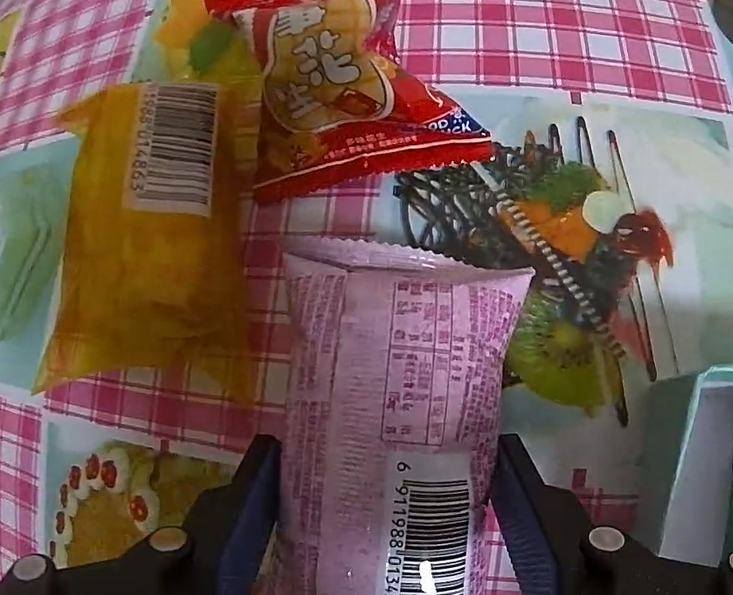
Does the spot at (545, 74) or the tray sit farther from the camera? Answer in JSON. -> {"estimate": "spot at (545, 74)"}
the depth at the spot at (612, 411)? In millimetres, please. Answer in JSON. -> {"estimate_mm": 118}
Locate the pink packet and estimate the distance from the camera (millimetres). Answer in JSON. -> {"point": [401, 433], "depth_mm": 91}
